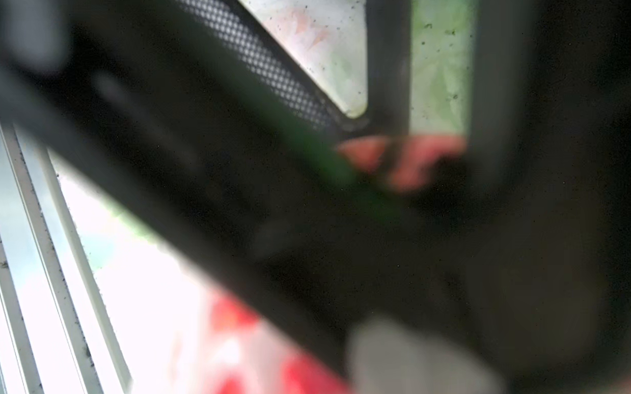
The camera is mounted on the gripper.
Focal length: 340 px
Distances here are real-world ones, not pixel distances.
Checking: how far is the spot at pixel (x=69, y=298) from the spot at pixel (x=34, y=261)?
3.3 cm
Is the spot at pixel (x=4, y=246) less than 40 cm out from the lens? Write 1 for yes and 0 for no.
1
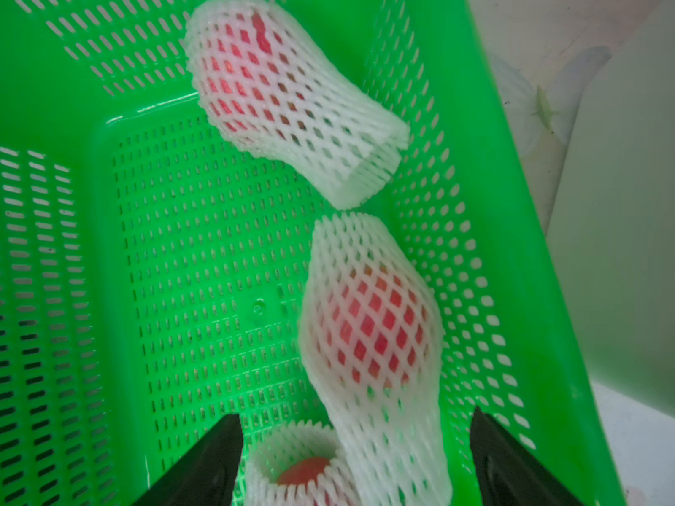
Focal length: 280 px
Checking: how far is the spot at pixel (x=569, y=329) from the spot at pixel (x=58, y=366)?
24.8 cm
Is the spot at pixel (x=521, y=333) less than 4 cm out from the lens? Write 1 for yes and 0 for no.
0
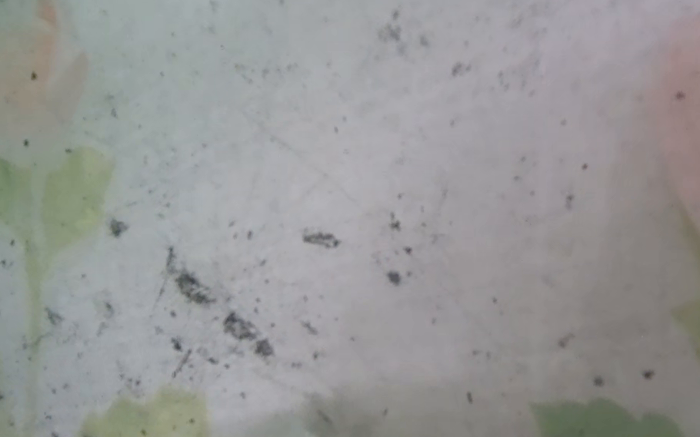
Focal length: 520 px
Checking: how far is the spot at pixel (x=457, y=1) from the spot at pixel (x=540, y=12)?
1.5 cm
Is the spot at pixel (x=651, y=423) less than 5.3 cm out from the lens? Write 1 for yes and 0 for no.
0
